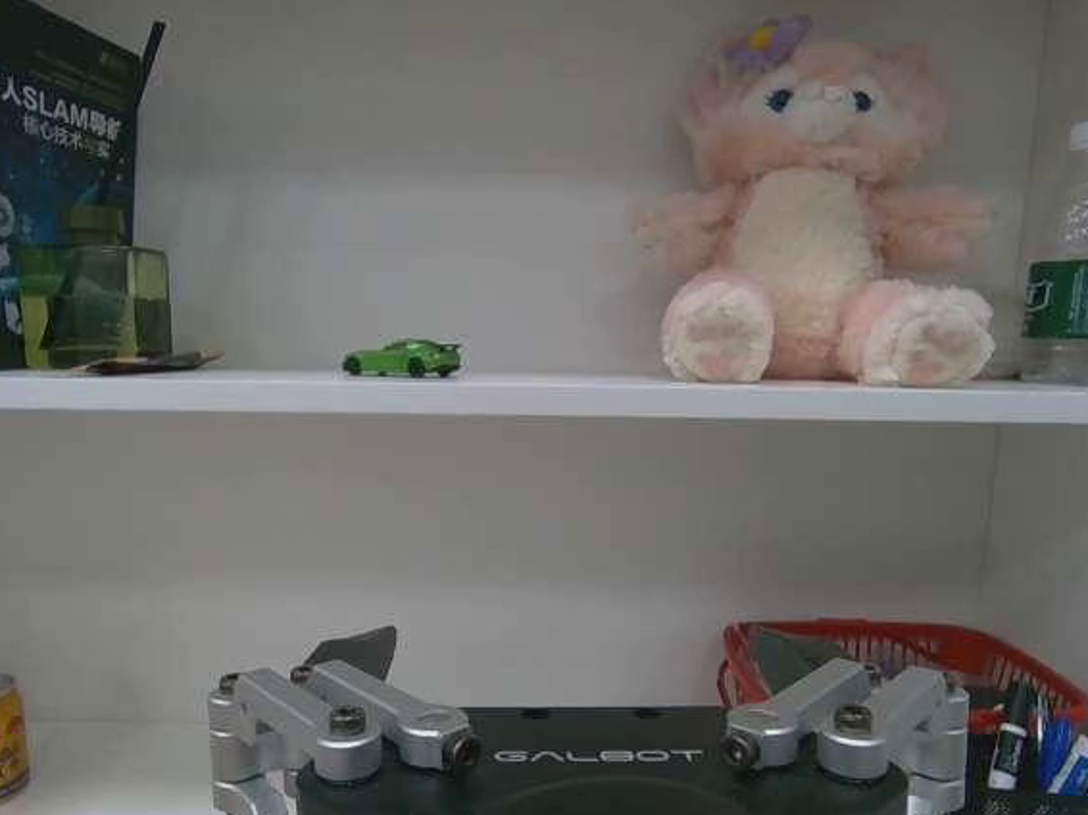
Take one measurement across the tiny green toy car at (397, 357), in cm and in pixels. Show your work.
Actual span ≈ 7.8 cm
Edge pixels: (347, 356), (460, 359)
Apparent span = sqrt((460 - 347)^2 + (359 - 356)^2) = 113 px
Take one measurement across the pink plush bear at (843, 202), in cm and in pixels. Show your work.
Actual span ≈ 21.6 cm
Edge pixels: (664, 202), (981, 202)
Apparent span = 981 - 664 = 317 px
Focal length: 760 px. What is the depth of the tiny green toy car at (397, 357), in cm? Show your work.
Depth = focal length * actual span / apparent span = 760 * 7.8 / 113 = 52.5 cm
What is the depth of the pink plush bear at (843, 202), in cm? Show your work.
Depth = focal length * actual span / apparent span = 760 * 21.6 / 317 = 51.8 cm
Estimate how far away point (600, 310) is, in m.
0.660
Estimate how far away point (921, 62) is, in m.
0.562
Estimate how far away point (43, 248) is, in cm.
54.2
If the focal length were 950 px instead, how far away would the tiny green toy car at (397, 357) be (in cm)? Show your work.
Depth = focal length * actual span / apparent span = 950 * 7.8 / 113 = 65.6 cm
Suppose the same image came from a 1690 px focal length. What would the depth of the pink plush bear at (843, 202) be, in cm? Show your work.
Depth = focal length * actual span / apparent span = 1690 * 21.6 / 317 = 115.2 cm
